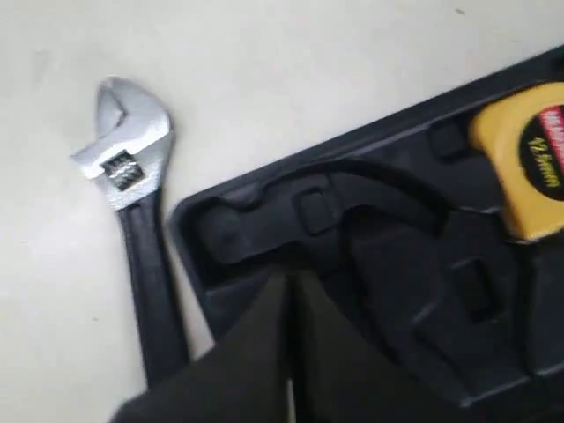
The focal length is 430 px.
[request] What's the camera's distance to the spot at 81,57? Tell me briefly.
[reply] Around 8.6 in.
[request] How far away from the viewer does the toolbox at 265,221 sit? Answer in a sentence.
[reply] I'd say 7.9 in.
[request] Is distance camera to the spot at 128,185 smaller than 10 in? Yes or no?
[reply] yes
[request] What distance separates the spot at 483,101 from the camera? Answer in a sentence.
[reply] I'd say 7.9 in.
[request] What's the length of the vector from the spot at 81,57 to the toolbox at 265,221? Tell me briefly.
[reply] About 4.9 in, straight-line.
